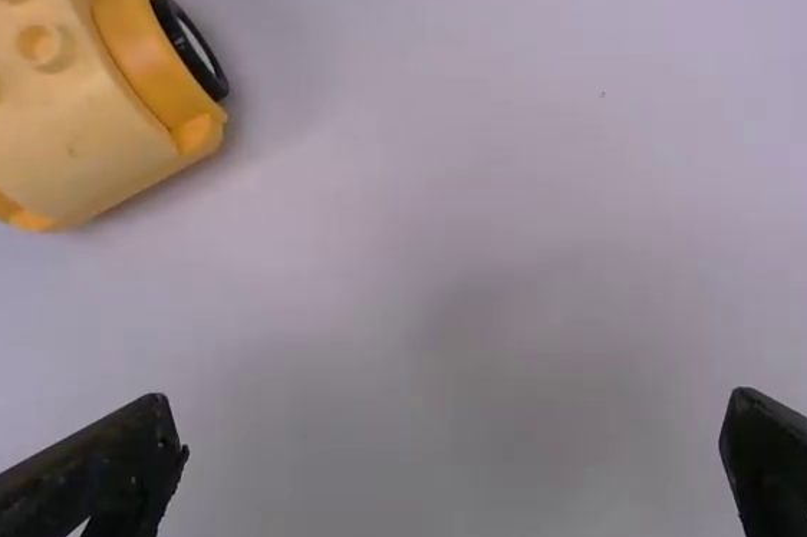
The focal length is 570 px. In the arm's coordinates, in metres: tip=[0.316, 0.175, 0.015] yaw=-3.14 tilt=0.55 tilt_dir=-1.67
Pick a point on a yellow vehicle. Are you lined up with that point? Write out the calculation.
Yellow vehicle: pixel (105, 82)
Going straight down, the gripper lands at: (438, 372)
Gap right in the picture ~ -0.067 m
Gap up in the picture ~ 0.064 m
Picture right, in the arm's axes = (cos(yaw), sin(yaw)) = (cos(-3.14), sin(-3.14)) = (-1.000, -0.002)
Picture up, in the arm's axes = (-sin(yaw), cos(yaw)) = (0.002, -1.000)
Move = gap right * picture right + gap up * picture up = -0.067 * (-1.000, -0.002) + 0.064 * (0.002, -1.000) = (0.067, -0.064) m
New position = tip + move = (0.316, 0.175) + (0.067, -0.064) = (0.383, 0.111) m
Distance to move = sqrt(0.067**2 + (-0.064)**2) = 0.093 m
Lined up (within 0.02 m)? 0.093 >= 0.02, so no
